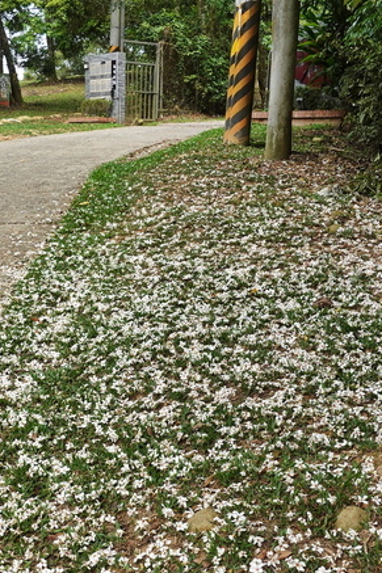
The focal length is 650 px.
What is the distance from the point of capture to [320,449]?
2770 millimetres

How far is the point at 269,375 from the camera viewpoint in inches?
133

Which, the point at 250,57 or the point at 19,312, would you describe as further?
the point at 250,57

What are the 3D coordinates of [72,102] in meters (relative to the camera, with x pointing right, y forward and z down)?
(-4.44, 24.63, -6.78)

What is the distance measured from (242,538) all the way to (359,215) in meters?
4.22

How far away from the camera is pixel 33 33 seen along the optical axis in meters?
28.6

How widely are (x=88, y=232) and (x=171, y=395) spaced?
309 centimetres

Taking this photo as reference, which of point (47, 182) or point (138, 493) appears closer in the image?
point (138, 493)

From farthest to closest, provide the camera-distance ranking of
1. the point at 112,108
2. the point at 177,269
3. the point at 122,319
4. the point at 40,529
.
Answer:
the point at 112,108, the point at 177,269, the point at 122,319, the point at 40,529

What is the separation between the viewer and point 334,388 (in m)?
3.23

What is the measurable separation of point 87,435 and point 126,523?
605 millimetres

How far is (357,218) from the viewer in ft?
19.5

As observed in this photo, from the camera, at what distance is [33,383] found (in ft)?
11.2

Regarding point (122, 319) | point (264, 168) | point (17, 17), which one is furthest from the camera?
point (17, 17)

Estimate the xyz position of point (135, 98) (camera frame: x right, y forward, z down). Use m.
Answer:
(-1.59, 18.84, -5.24)

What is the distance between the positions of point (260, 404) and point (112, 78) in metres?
16.6

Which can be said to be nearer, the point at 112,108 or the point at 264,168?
the point at 264,168

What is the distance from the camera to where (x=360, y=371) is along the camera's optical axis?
3381 mm

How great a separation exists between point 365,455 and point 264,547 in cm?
66

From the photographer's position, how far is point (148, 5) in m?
25.7

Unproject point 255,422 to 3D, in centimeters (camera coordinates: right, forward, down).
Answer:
(30, 300, 64)

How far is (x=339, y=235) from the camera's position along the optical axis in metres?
5.53

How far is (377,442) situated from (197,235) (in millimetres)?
3176
